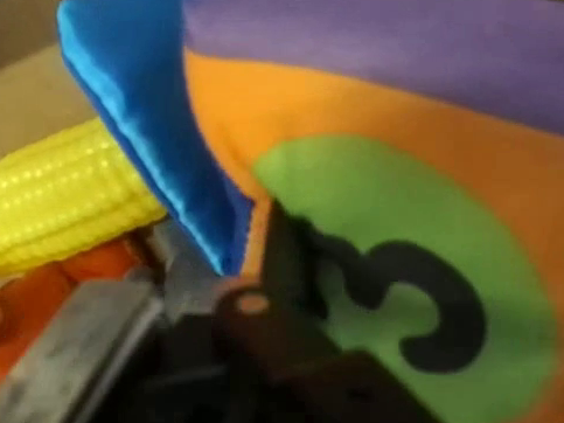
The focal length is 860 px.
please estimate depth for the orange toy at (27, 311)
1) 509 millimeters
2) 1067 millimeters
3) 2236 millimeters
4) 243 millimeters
4) 243 millimeters
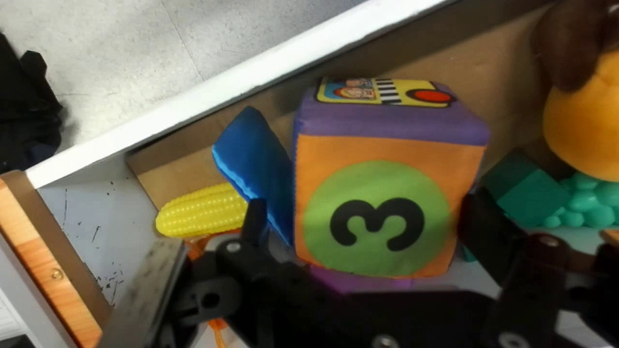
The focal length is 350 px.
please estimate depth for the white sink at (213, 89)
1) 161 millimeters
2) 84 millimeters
1) 161 millimeters
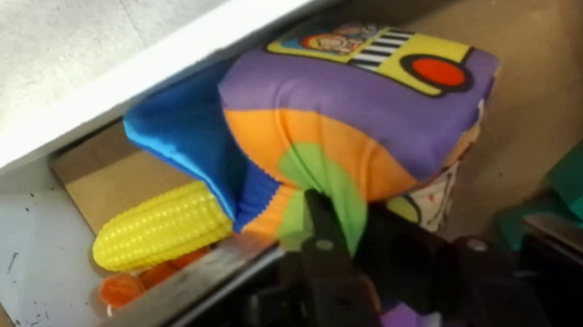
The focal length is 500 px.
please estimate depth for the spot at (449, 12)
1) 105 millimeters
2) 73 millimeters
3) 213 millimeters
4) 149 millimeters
3) 213 millimeters
